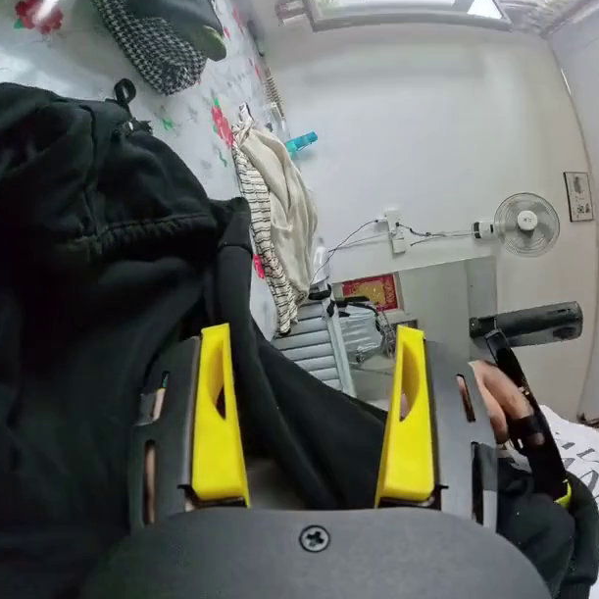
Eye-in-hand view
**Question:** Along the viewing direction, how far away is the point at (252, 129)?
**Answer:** 103.4 cm

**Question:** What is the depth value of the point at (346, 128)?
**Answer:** 203.8 cm

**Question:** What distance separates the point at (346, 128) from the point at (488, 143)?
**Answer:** 124.5 cm

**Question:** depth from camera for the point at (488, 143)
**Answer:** 182.8 cm

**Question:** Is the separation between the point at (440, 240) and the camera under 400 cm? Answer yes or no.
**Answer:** yes

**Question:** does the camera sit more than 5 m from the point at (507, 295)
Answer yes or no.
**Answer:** no

